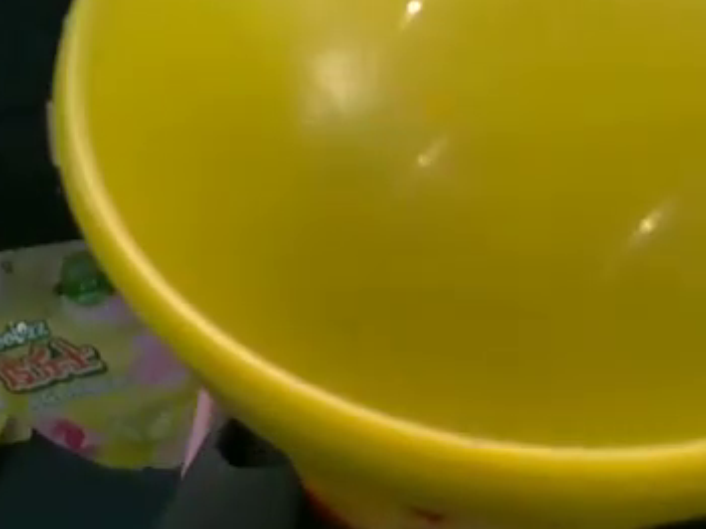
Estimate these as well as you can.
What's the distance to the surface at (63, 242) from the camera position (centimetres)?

41.8 centimetres.

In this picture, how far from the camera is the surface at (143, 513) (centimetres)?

The surface at (143, 513) sits about 50.7 centimetres away.

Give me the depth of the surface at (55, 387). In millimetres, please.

Roughly 455 millimetres from the viewpoint.

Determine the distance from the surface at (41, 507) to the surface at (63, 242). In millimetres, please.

245 millimetres or so.

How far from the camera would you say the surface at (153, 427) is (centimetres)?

48.4 centimetres or so.

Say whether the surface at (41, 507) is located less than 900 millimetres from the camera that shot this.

yep

